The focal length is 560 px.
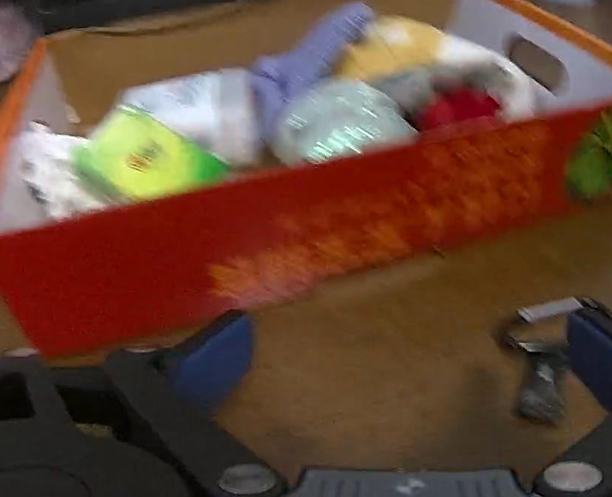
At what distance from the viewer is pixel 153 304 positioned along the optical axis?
0.733 feet

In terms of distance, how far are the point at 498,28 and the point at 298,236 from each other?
0.259 meters

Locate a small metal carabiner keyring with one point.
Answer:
(538, 359)

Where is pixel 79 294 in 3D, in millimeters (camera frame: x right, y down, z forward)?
(-90, 20, 208)

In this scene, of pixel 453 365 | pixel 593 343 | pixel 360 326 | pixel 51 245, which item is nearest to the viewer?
pixel 593 343

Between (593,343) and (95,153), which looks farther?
(95,153)

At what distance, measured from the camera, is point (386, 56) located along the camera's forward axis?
325mm

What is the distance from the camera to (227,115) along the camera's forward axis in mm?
298

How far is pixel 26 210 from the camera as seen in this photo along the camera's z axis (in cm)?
24.6

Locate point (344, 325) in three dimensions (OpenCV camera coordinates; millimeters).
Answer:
(16, 33, 235)

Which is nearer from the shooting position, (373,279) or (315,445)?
(315,445)

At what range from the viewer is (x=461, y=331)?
22.7cm

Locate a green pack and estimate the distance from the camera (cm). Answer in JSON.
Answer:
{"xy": [147, 158], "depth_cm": 26.0}

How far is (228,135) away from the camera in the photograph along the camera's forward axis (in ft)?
0.985

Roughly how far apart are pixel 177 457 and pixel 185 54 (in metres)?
0.362

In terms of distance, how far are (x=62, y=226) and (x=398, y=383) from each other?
137 mm

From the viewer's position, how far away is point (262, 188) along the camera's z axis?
0.201m

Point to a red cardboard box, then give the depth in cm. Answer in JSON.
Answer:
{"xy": [296, 232], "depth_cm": 22.0}

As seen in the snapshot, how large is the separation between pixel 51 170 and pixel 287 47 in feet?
0.709

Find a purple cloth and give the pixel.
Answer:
(311, 46)

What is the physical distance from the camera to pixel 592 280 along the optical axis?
0.239 metres
